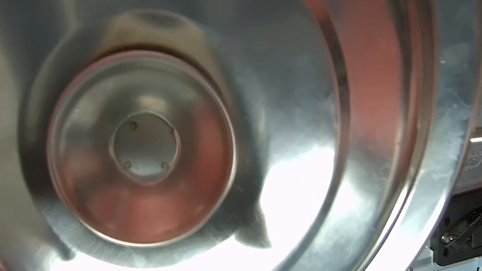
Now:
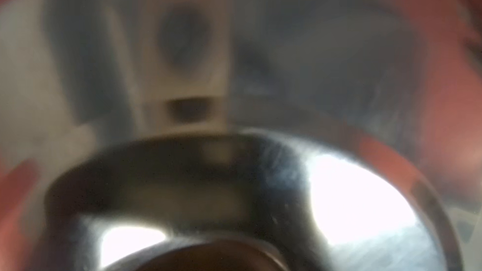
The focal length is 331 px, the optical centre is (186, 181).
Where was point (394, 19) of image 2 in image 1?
out of view
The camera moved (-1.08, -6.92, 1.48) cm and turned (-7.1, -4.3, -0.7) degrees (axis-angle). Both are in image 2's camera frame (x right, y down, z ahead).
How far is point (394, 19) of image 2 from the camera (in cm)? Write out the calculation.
In image 1: out of view, so can't triangulate
Depth by eye ≈ 6.7 cm
